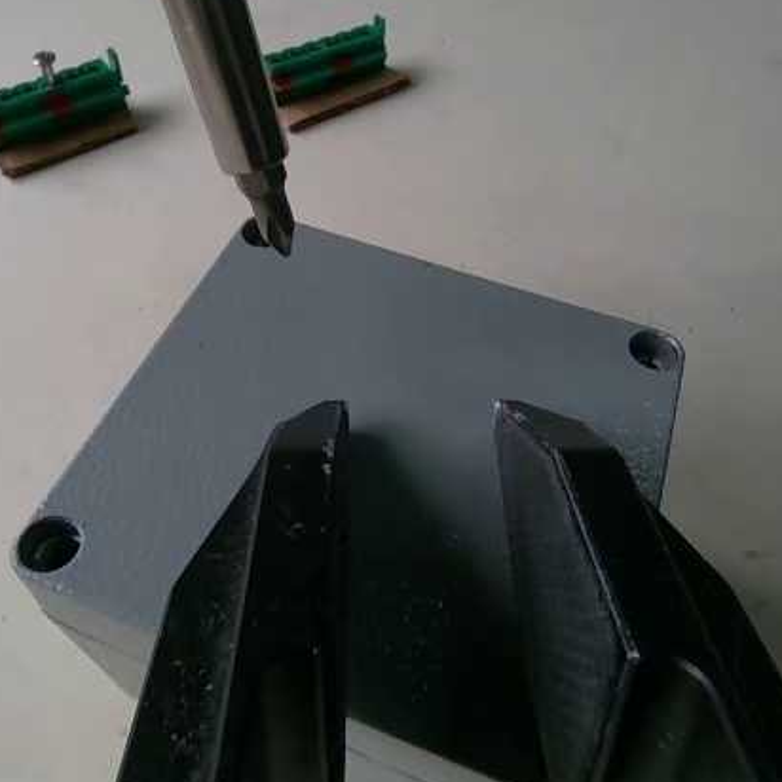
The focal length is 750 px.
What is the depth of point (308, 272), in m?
0.12
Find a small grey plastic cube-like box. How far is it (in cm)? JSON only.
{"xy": [374, 329], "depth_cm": 11.6}
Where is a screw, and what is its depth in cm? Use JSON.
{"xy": [44, 59], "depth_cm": 22.0}
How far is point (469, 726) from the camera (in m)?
0.08
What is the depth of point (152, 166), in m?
0.23
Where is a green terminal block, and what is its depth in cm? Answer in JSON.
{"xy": [327, 63], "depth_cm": 24.4}
